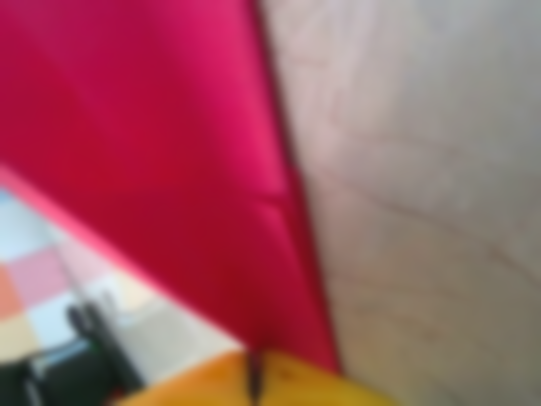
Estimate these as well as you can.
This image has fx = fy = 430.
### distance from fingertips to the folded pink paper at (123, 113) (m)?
About 0.060 m straight-line.

